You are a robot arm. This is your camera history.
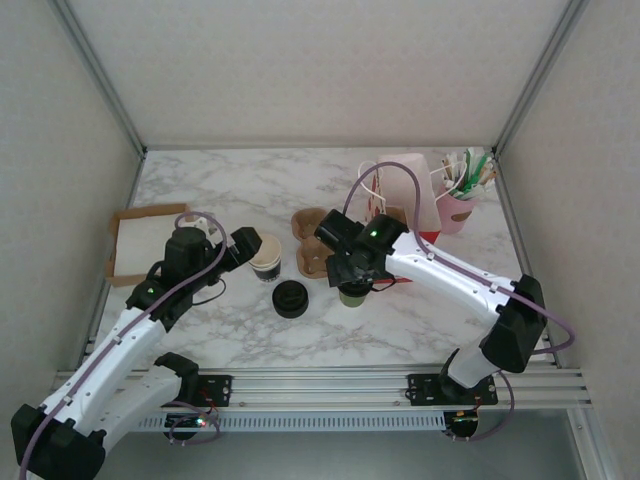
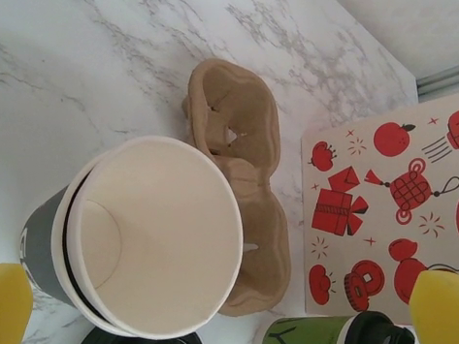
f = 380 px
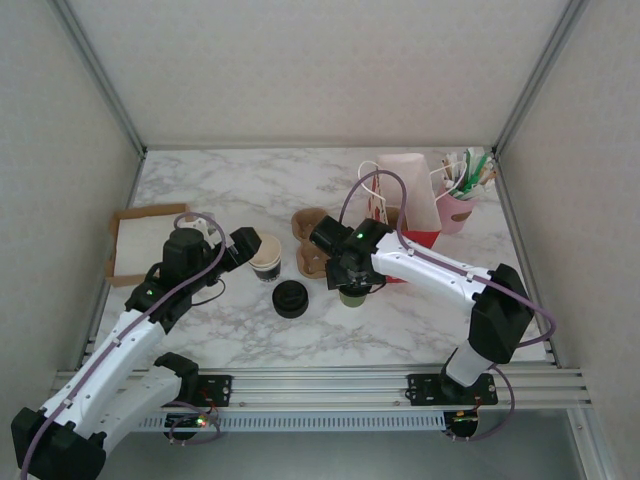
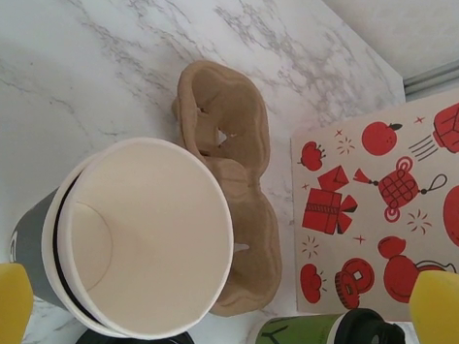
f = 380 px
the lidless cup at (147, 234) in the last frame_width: 9 centimeters
